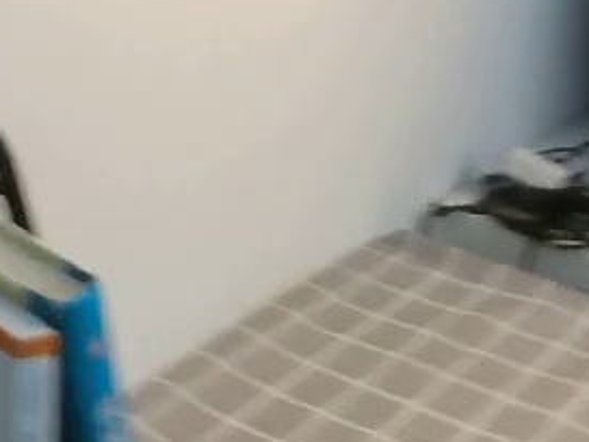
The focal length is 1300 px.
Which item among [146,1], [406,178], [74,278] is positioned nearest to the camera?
[74,278]

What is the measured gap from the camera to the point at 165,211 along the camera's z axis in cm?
81.2

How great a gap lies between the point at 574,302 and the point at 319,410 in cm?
28.0

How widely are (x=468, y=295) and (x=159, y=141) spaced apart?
1.287ft

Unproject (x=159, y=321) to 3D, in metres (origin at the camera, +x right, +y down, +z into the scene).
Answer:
(-0.086, 0.065, 0.835)

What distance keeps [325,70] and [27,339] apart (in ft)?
2.05

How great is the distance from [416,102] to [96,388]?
2.411 ft

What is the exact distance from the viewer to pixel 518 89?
4.027 ft

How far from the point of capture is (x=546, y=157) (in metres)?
1.23

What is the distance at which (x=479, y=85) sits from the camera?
115.9 cm

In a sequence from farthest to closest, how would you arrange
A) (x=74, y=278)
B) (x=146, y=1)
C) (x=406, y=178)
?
(x=406, y=178), (x=146, y=1), (x=74, y=278)

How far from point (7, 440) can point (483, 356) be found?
0.68 meters

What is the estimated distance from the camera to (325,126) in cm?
95.6

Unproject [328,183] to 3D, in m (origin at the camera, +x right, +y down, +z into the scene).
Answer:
(0.025, -0.028, 0.980)

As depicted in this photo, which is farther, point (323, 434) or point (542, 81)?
point (542, 81)

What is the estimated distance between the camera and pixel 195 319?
0.87 m

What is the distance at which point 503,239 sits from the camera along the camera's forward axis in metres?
1.13

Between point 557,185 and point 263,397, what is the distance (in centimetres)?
38.8

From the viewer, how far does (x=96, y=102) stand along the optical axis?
0.73 meters

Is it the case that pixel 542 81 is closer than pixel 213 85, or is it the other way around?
pixel 213 85

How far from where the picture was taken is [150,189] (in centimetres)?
79.0

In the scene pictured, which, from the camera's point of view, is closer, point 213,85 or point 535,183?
point 213,85

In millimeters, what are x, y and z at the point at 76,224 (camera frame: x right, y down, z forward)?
(-124, 1, 739)
